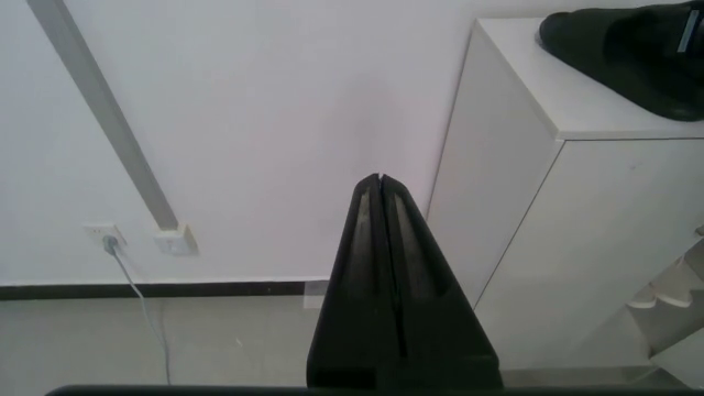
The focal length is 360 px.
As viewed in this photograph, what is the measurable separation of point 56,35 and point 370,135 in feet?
1.646

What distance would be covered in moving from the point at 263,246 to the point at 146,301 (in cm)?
45.0

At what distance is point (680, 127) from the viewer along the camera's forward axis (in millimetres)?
328

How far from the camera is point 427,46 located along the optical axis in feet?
1.855

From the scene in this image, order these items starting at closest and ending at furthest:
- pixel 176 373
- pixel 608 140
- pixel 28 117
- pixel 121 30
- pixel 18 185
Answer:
pixel 608 140
pixel 121 30
pixel 28 117
pixel 18 185
pixel 176 373

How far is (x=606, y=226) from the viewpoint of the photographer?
0.423m

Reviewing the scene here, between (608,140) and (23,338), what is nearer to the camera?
(608,140)

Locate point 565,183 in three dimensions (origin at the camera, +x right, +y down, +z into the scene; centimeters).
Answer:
(21.8, -2.0, 36.3)

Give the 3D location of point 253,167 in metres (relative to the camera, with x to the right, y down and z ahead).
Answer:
(-0.196, -0.070, 0.731)

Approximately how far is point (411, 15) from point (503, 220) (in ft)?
1.068

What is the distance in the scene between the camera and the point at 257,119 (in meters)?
0.649

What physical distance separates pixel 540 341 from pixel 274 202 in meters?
0.619

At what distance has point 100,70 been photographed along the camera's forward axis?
57.6 cm

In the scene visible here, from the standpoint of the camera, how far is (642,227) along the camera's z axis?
431 millimetres

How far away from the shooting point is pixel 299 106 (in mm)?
633

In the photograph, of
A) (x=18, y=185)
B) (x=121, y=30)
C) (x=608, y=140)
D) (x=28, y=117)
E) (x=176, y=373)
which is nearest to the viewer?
(x=608, y=140)

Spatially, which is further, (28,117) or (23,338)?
(23,338)

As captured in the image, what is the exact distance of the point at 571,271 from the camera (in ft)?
1.640

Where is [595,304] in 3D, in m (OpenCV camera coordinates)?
(0.407, 0.169, 0.595)

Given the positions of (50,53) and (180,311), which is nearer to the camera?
(50,53)

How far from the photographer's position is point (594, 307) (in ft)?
1.976

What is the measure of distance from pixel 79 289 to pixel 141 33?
86.7 cm

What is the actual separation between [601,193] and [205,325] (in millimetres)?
1013
